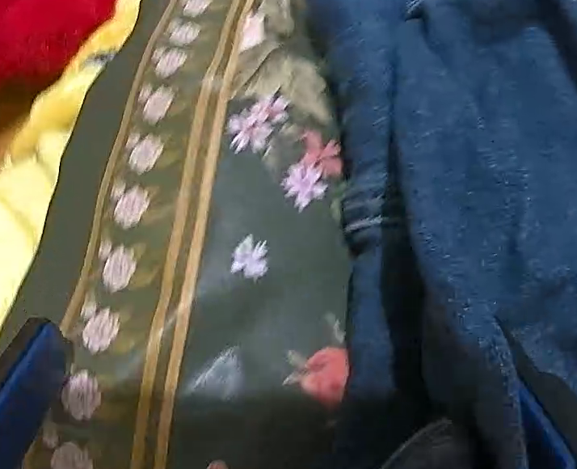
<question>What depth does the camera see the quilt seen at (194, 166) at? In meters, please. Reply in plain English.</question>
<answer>0.142 meters or so.</answer>
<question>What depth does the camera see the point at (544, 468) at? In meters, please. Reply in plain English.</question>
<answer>0.071 meters or so.</answer>
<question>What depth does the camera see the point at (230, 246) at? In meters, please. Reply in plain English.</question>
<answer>0.133 meters or so.</answer>
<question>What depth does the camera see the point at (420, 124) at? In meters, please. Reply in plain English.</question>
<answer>0.129 meters or so.</answer>
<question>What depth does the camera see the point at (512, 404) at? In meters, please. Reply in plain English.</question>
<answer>0.080 meters or so.</answer>
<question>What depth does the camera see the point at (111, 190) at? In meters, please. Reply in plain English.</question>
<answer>0.143 meters or so.</answer>
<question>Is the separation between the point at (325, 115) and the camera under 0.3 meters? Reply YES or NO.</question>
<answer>YES</answer>
